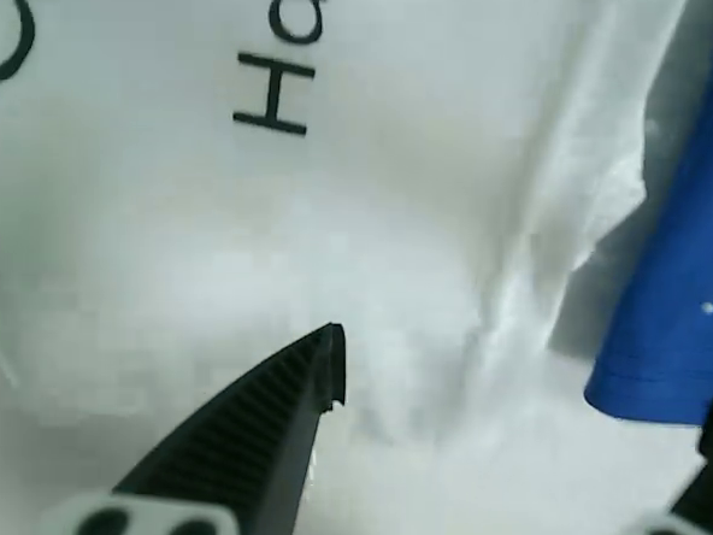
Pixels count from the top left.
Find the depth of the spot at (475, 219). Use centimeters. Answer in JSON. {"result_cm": 16.1}
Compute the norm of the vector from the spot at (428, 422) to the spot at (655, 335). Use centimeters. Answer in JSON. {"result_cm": 8.2}
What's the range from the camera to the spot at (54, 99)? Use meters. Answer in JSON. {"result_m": 0.153}
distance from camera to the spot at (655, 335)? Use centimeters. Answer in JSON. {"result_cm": 14.8}
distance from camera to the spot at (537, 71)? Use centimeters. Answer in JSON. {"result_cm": 14.2}
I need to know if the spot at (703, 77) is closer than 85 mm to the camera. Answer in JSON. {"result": false}
